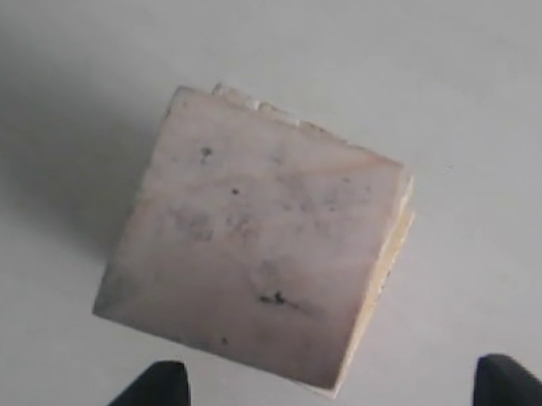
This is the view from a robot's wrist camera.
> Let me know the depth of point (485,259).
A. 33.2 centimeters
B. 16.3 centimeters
A.
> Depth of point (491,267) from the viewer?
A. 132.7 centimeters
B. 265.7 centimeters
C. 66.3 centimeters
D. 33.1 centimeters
D.
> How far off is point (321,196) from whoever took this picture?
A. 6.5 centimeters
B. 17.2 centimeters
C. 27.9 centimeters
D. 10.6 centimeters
D.
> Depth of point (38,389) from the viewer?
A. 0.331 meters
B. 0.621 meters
A.
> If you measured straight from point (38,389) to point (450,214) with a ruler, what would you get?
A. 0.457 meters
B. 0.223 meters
B.
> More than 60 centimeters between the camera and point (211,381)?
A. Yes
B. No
B.
